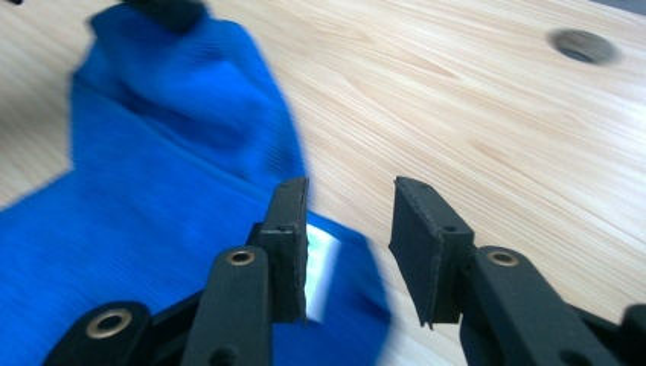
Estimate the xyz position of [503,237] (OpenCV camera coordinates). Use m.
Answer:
(0.089, 0.027, 0.161)

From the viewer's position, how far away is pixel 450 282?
0.072 m

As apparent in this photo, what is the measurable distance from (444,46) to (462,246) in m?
0.231

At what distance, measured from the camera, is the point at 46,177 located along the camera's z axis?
0.580 ft

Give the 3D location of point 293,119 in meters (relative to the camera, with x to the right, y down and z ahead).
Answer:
(-0.018, -0.038, 0.203)

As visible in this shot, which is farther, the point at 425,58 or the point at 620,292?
the point at 425,58

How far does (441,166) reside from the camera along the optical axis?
0.186 m

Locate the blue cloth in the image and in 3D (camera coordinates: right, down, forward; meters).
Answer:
(151, 189), at (-0.090, 0.004, 0.173)

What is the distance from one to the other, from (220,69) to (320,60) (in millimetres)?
80

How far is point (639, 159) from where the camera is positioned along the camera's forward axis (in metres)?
0.193

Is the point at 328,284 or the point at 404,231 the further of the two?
the point at 328,284

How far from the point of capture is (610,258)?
0.512 ft

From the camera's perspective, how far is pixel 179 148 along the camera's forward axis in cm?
18.9

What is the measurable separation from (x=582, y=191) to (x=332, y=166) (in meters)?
0.136

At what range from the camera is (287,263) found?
7.5 cm

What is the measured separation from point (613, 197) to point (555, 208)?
0.116 ft

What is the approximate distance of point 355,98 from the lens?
219 millimetres

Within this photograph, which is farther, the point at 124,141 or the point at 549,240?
the point at 124,141
